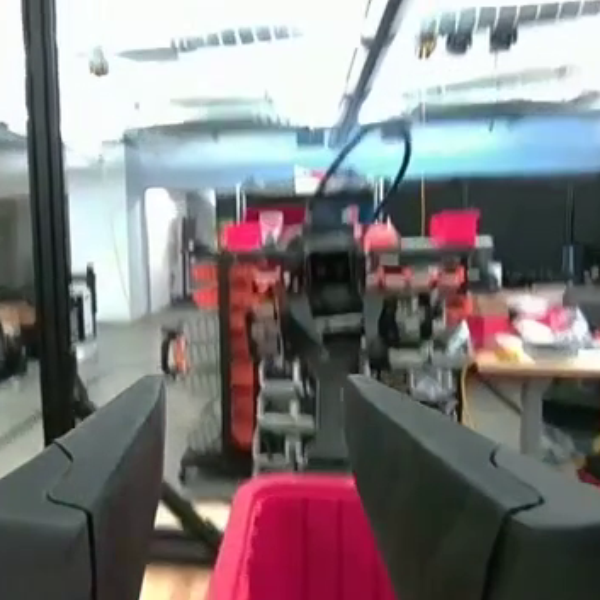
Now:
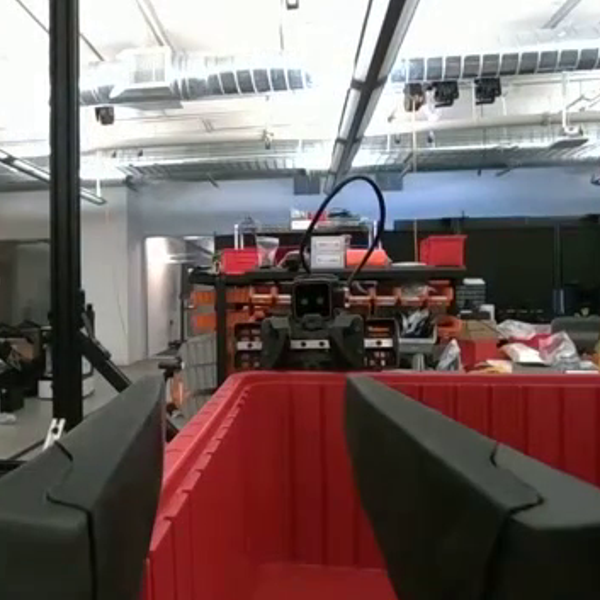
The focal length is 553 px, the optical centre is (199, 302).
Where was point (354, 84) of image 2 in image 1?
[363, 42]
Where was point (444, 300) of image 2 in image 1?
[454, 281]
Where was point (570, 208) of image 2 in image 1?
[584, 163]
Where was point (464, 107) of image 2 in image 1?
[478, 56]
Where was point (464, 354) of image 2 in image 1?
[474, 333]
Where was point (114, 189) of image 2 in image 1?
[111, 146]
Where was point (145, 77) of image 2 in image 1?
[138, 31]
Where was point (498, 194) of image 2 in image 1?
[510, 148]
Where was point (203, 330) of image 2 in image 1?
[205, 304]
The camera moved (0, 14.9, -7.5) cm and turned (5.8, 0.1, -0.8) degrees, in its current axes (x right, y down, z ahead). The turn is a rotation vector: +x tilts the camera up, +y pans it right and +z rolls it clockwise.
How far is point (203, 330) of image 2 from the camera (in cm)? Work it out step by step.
In image 1: (205, 304)
Lens distortion: small
Corrected for the turn = (205, 304) rotated by (-5.8, -0.1, 0.8) degrees = (204, 360)
Disparity in y = 360 - 330 = 30 px
Pixels from centre = 360 - 302 = 58 px
Depth = (focal length * move down - pixels from centre * move ahead) / disparity = (553 * 14.9 - 58 * (-7.5)) / 30 = (8239.7 - (-435)) / 30 = 8674.7 / 30 = 289.2 cm
